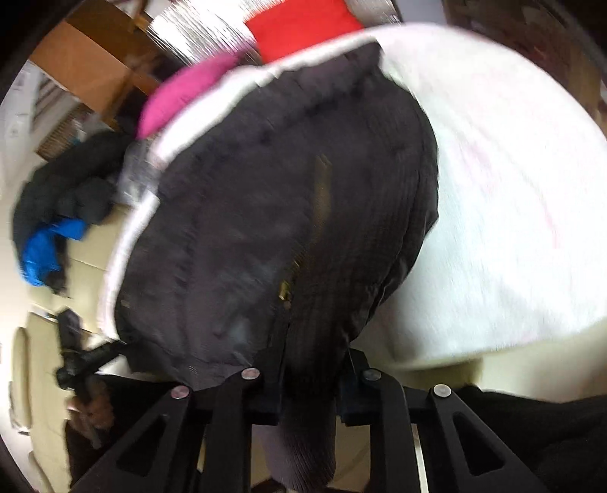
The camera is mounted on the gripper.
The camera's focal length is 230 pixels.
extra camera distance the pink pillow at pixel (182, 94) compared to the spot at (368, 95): 31.0 centimeters.
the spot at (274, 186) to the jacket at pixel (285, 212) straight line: 4.0 centimeters.
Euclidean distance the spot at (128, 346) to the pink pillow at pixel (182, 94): 74.4 centimeters.
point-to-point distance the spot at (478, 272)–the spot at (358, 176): 12.2 centimeters.
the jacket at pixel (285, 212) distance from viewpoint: 20.8 centimeters.
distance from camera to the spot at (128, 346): 30.4 centimeters.
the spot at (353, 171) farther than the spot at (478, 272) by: 4.9 centimeters.
